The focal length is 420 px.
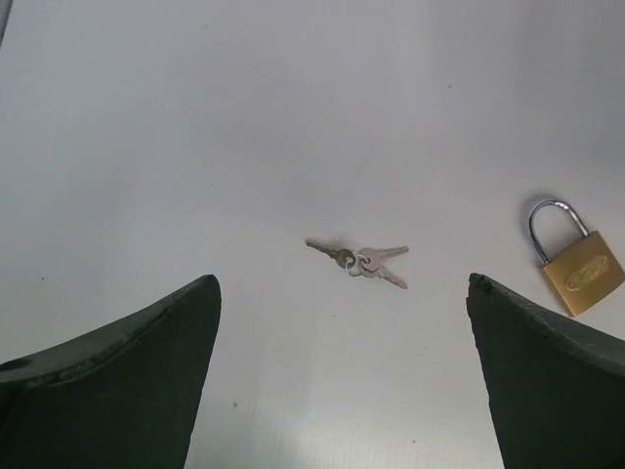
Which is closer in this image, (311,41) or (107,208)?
(107,208)

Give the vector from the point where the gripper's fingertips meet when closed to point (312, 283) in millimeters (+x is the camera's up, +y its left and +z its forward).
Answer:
(-22, 11, 198)

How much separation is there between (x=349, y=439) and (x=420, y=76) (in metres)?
0.321

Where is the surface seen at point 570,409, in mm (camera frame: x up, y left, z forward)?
(-34, -50, 77)

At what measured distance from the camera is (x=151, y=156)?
1.181 ft

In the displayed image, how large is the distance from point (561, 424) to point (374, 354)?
26.5cm

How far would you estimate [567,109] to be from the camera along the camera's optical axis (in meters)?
0.384

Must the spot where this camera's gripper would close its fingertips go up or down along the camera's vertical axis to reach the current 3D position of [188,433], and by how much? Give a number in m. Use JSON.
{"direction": "down", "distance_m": 0.040}

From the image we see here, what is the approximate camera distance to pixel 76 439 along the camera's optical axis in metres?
0.074

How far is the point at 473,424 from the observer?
33.3 centimetres

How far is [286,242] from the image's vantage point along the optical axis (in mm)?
352

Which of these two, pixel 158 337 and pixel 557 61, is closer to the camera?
pixel 158 337

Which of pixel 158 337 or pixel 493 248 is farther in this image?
pixel 493 248

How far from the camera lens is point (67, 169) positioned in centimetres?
35.5

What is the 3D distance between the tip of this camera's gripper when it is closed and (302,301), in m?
0.200

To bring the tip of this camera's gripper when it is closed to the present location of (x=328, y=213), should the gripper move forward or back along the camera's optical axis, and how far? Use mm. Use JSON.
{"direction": "forward", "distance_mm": 209}

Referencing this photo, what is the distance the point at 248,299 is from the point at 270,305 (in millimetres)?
18

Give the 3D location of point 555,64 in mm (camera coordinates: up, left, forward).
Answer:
(167, -239, 392)

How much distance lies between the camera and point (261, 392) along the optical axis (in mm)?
332

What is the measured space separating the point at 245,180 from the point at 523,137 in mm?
259

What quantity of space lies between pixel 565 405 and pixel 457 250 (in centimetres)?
28.9

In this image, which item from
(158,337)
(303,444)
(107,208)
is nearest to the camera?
(158,337)

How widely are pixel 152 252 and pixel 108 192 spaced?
0.061 metres

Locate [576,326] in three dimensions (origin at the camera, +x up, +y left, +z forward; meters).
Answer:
(-0.021, -0.061, 0.091)

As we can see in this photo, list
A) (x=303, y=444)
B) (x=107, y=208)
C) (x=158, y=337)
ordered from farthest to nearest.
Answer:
1. (x=107, y=208)
2. (x=303, y=444)
3. (x=158, y=337)

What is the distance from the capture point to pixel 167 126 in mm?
365

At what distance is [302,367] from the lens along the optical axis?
0.336m
